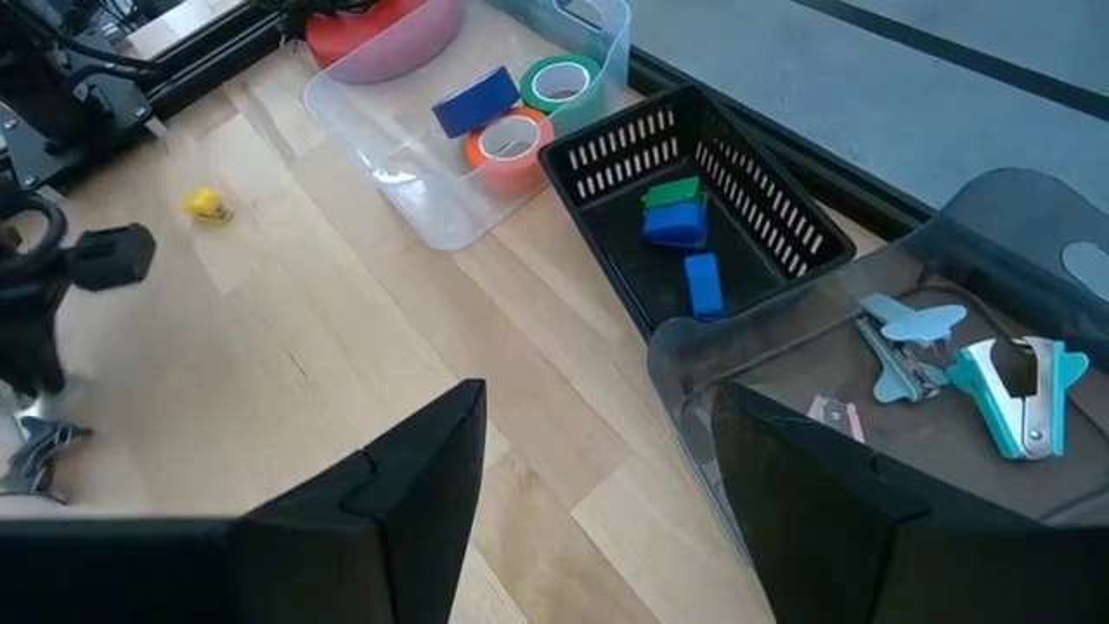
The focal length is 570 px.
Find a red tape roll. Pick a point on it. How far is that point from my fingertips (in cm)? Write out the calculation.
Where the fingertips would meet: pixel (608, 405), depth: about 10.9 cm
Red tape roll: pixel (503, 146), depth: about 39.7 cm
Forward = object depth - fingertip depth = 39.7 - 10.9 = 28.8 cm
Right of the fingertips: about -4.6 cm
Down from the fingertips: about -13.3 cm
Distance = sqrt(forward^2 + right^2 + down^2) = sqrt(28.8^2 + (-4.6)^2 + (-13.3)^2) = 32.1 cm
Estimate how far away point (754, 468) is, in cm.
8.9
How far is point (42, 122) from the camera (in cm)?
48.4
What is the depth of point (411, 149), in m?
0.447
